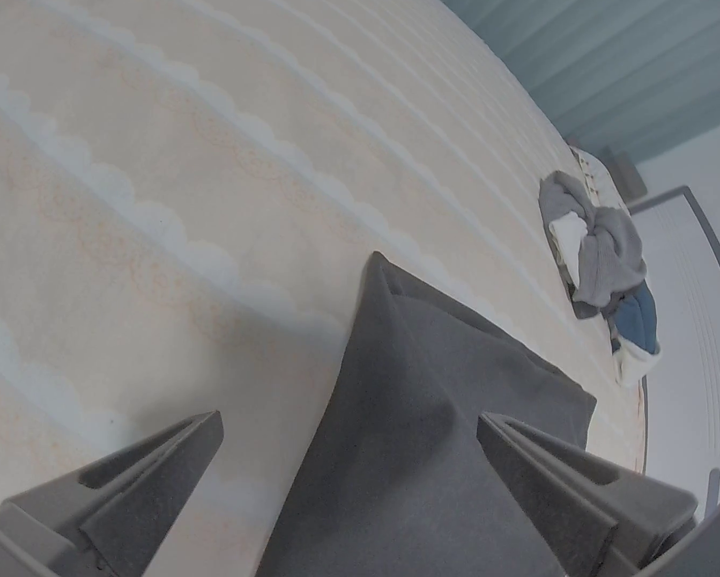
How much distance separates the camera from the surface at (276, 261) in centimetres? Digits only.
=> 12.4
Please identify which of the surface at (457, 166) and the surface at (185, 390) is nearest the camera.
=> surface at (185, 390)
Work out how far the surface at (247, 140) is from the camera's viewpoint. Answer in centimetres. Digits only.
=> 13.0
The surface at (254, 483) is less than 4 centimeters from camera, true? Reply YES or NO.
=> NO.
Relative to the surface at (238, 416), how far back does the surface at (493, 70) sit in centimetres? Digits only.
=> 47.4
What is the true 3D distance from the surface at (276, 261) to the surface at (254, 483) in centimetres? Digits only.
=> 9.5
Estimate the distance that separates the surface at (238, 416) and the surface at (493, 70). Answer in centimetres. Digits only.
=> 87.3
